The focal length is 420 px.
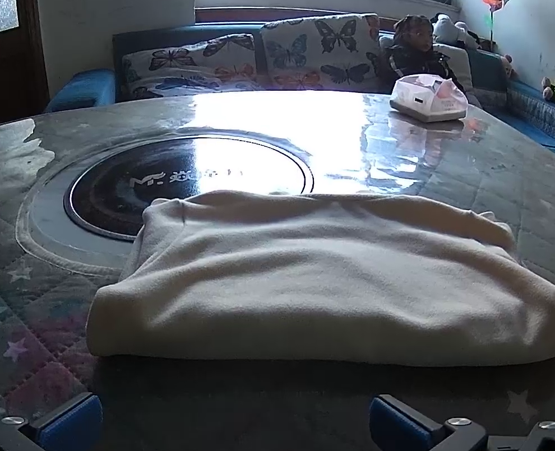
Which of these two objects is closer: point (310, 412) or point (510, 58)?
point (310, 412)

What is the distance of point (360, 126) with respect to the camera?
56.1 centimetres

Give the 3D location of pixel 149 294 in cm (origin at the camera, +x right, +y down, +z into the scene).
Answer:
(-6.2, 3.3, 19.4)

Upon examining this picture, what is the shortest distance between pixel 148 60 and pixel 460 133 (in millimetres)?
1535

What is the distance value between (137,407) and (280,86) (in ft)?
6.204

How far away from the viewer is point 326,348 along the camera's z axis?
0.192m

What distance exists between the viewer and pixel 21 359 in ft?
0.616

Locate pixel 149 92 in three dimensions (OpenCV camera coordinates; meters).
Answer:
(-0.522, -0.582, 1.652)

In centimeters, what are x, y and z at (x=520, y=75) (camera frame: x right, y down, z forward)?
(162.3, -106.0, 231.8)

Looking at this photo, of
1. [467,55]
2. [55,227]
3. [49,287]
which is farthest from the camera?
[467,55]

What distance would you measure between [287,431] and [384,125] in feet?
1.619

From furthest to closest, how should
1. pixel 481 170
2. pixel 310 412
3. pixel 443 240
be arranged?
pixel 481 170, pixel 443 240, pixel 310 412

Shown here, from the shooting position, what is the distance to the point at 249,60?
184.4cm

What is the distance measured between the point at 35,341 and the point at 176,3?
2.055 metres

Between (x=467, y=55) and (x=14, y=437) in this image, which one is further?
(x=467, y=55)

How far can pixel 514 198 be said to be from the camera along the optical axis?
0.404m

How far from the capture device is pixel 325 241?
0.266 metres

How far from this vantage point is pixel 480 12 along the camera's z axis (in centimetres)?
253.0

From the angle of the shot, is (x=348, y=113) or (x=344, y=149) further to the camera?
(x=348, y=113)

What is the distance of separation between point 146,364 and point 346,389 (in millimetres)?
101

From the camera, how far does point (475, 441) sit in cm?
8.3

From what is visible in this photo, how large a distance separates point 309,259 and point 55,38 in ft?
6.814

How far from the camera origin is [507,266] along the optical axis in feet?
0.765
